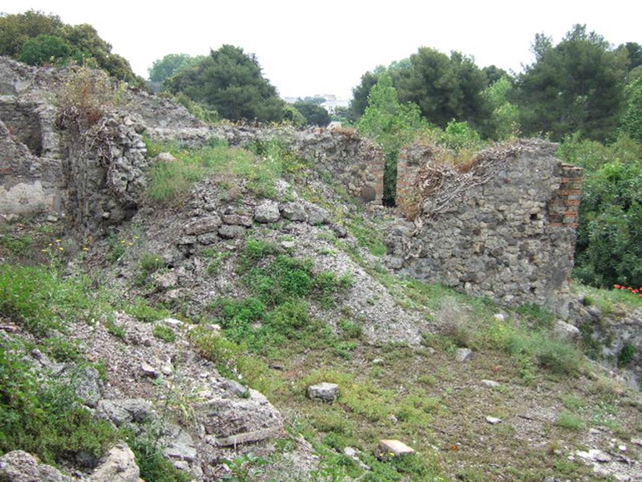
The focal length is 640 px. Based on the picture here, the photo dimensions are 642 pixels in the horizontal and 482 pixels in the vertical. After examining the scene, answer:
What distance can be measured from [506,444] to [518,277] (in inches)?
170

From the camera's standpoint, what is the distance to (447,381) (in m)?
6.69

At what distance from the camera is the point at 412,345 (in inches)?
286

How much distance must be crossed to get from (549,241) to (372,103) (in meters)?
28.6

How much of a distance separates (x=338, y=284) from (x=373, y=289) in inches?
20.0

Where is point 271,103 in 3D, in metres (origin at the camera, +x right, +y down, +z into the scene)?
(-3.02, -8.48, 39.28)

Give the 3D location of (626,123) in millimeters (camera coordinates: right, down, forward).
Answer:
(11394, -4380, 23875)

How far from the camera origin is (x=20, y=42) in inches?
1086

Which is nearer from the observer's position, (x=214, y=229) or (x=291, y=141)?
(x=214, y=229)

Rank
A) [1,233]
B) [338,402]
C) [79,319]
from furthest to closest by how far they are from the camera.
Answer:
[1,233], [338,402], [79,319]

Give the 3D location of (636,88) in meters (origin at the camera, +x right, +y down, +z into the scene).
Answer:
(12.98, -6.28, 26.33)

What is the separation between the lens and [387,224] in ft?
37.9

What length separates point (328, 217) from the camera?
9.27m

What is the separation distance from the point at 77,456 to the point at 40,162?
10.7 meters

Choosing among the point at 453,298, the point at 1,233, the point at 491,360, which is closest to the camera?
the point at 491,360

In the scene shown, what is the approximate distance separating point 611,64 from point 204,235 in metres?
26.6

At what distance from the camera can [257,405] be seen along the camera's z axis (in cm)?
456

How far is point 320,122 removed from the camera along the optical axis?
57219 mm

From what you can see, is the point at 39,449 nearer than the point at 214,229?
Yes

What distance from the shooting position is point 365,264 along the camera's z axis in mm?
8852

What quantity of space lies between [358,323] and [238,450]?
11.5 feet

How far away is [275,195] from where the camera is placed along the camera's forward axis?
891 centimetres

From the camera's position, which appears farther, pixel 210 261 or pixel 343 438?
pixel 210 261
